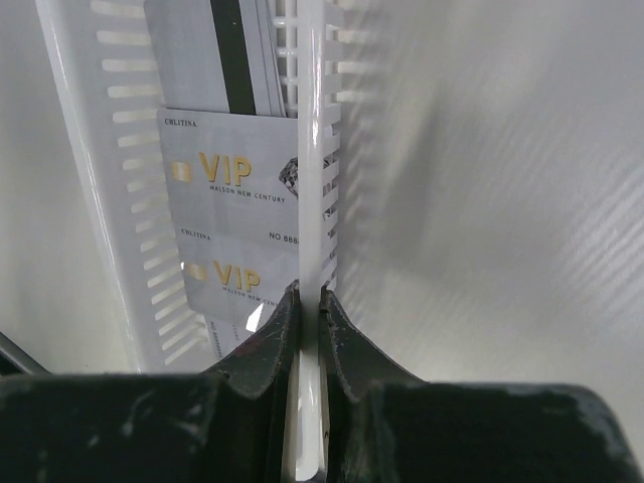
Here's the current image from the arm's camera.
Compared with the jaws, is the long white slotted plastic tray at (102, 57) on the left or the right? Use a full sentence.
Measured against the claw, the long white slotted plastic tray at (102, 57) lies left.

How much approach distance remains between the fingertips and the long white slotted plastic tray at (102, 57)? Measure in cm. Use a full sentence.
The forward offset of the long white slotted plastic tray at (102, 57) from the gripper's fingertips along the tool axis is 7.0 centimetres.

